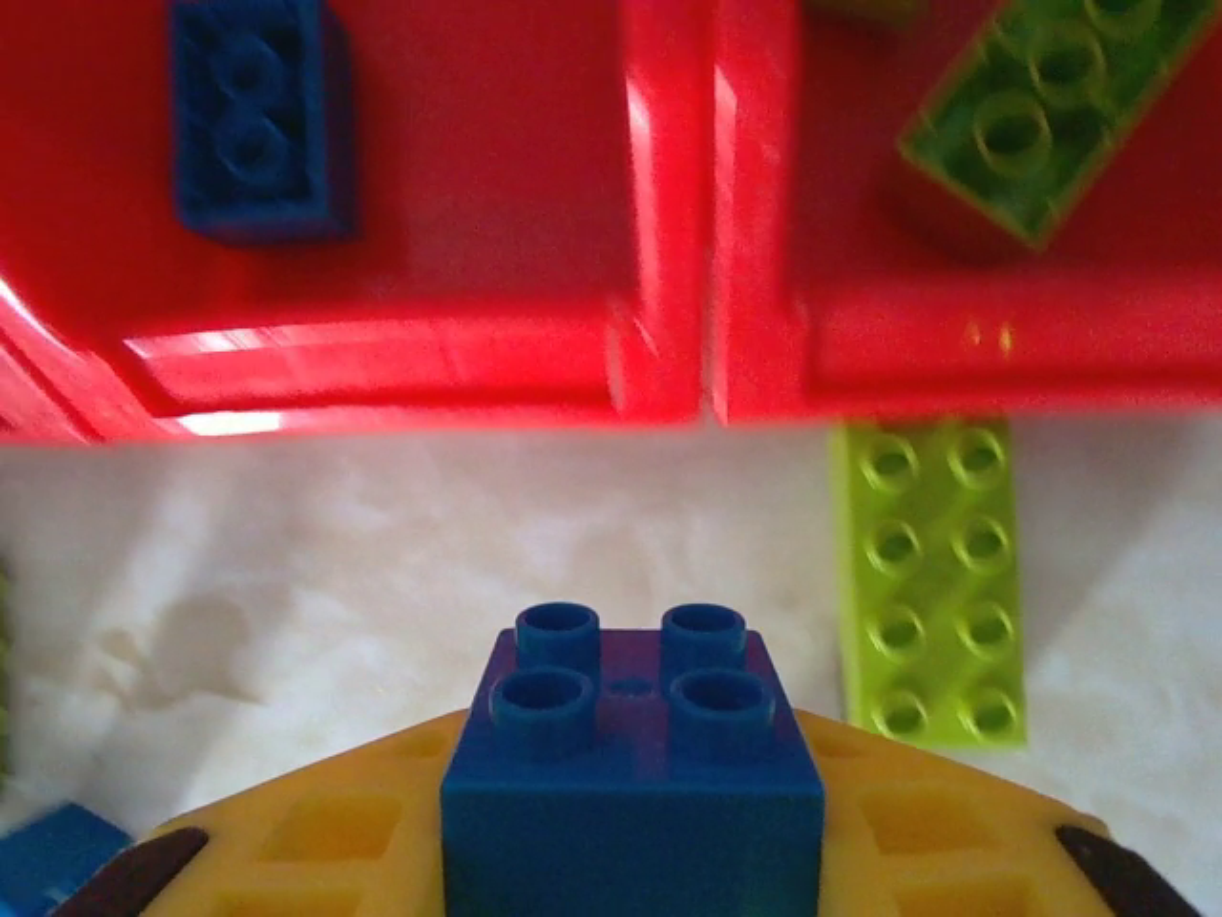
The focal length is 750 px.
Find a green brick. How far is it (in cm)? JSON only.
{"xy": [1032, 115], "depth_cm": 13.8}
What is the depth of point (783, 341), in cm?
12.1
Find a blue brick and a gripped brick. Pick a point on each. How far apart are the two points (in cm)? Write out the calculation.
Blue brick: pixel (258, 115), depth ≈ 15.6 cm
Gripped brick: pixel (631, 767), depth ≈ 6.5 cm
Gap in the image plane ≈ 12.5 cm
Depth gap = 15.6 − 6.5 = 9.1 cm
Total distance = √(gap in the image plane² + depth gap²) = √(12.5² + 9.1²) = 15.5 cm
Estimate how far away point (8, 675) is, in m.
0.185
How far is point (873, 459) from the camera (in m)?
0.144
